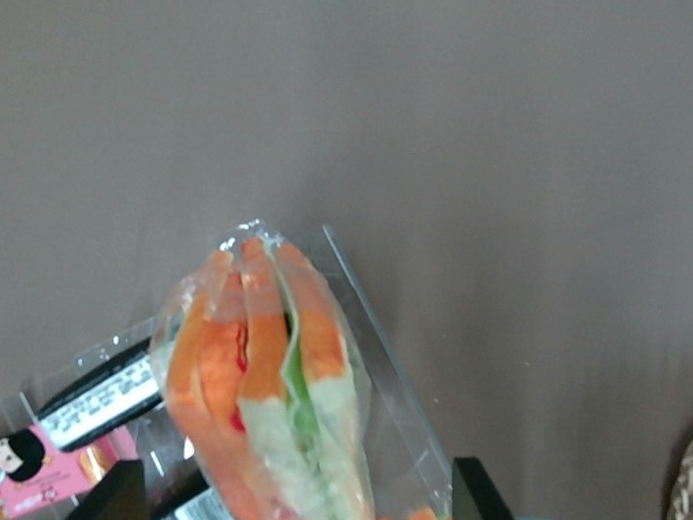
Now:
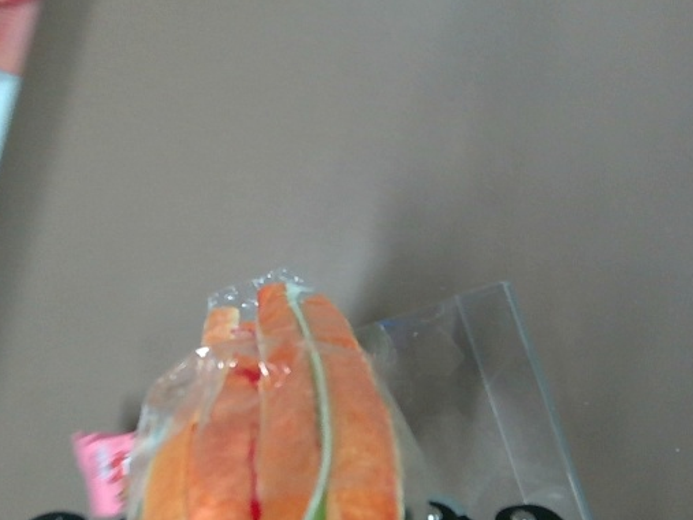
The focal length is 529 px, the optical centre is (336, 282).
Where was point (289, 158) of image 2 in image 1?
[126, 136]
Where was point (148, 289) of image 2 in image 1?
out of view
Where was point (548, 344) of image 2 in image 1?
[403, 286]
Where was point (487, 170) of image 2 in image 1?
[325, 128]
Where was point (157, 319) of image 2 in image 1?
[8, 322]
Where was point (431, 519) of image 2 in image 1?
on the gripper
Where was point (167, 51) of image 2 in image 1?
out of view
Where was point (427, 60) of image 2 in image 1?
[253, 25]
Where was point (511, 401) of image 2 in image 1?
[377, 345]
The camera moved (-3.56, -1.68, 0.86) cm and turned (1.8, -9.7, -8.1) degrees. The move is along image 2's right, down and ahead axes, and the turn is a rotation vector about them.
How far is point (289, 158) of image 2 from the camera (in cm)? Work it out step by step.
Match in image 1: (126, 136)
Lens distortion: small
Corrected for the turn = (126, 136) rotated by (-1.8, 9.7, 8.1) degrees = (245, 140)
Shift in x = 245 - 289 = -44 px
Pixels from centre = 245 - 336 = -91 px
Depth = (focal length × move right - pixels from centre × move ahead) / shift = (529 × (-3.56) - (-91) × 0.86) / (-44) = (-1883.24 - (-78.26)) / (-44) = -1804.98 / (-44) = 41.0 cm
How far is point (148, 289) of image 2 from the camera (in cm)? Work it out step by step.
Match in image 1: out of view, so can't triangulate
Estimated depth ≈ 40.8 cm
